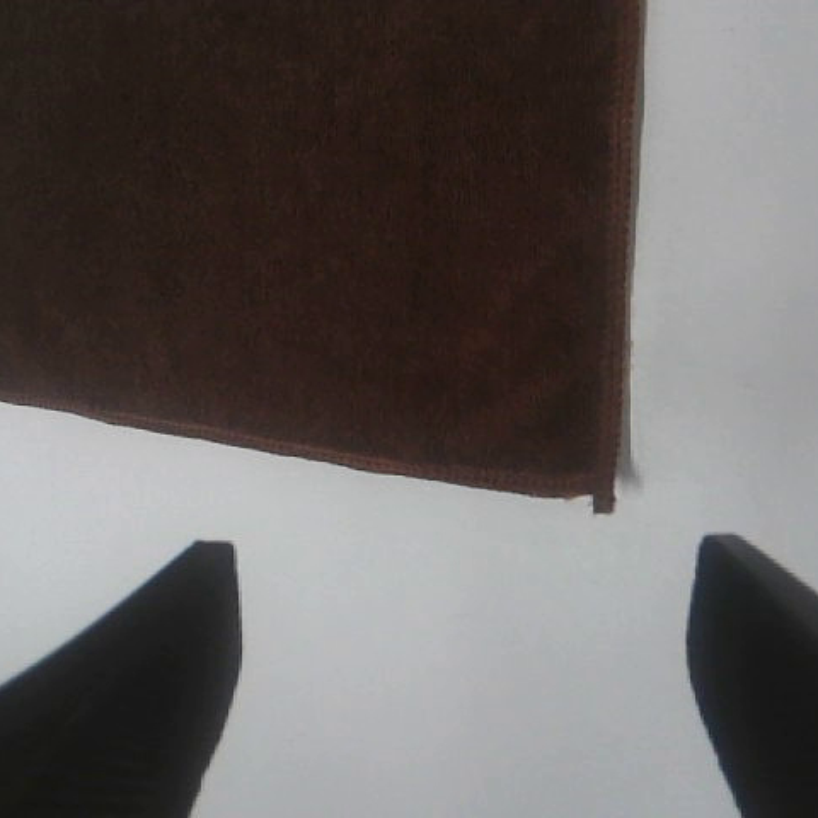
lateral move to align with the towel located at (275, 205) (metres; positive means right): -0.05
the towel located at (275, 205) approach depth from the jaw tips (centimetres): 14
